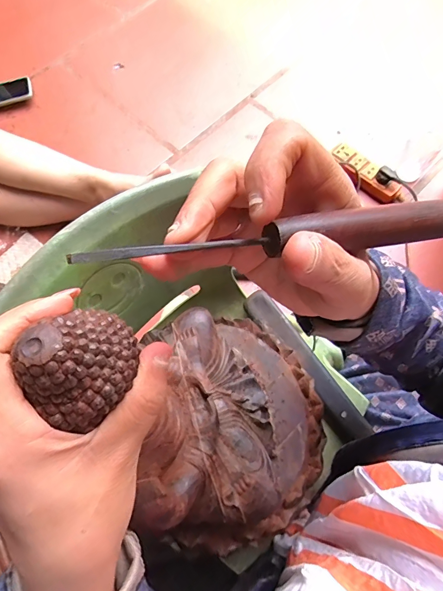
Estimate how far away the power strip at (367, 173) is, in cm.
88.1
